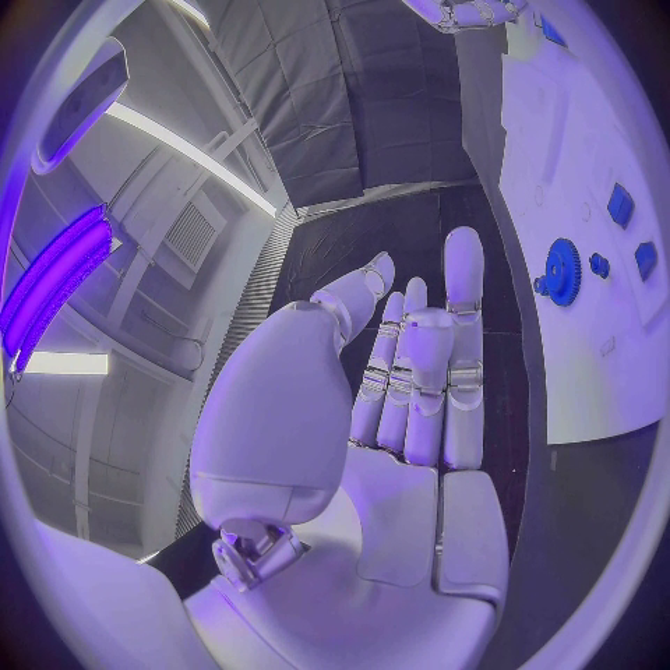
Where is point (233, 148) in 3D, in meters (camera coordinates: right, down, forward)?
(-1.062, -1.538, 1.398)

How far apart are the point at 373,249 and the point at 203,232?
4.910 feet

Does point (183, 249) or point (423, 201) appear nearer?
point (423, 201)

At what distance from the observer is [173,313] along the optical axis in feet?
3.956

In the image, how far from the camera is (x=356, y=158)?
1.004 m

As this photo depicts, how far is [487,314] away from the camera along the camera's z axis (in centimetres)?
62.6

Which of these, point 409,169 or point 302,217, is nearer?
point 409,169

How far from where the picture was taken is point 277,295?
110.7 centimetres

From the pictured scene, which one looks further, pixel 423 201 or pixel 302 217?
pixel 302 217

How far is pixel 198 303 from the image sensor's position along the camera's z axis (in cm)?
134.9

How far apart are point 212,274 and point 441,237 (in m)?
1.738

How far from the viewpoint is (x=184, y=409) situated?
3.447 ft

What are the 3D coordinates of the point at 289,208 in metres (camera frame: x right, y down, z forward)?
(-0.443, -0.942, 1.560)

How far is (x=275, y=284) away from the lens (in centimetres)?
115.3

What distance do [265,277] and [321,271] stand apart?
1.507ft

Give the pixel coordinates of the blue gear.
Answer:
(561, 270)

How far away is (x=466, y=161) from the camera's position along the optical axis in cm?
84.3

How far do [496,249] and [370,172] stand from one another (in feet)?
2.873
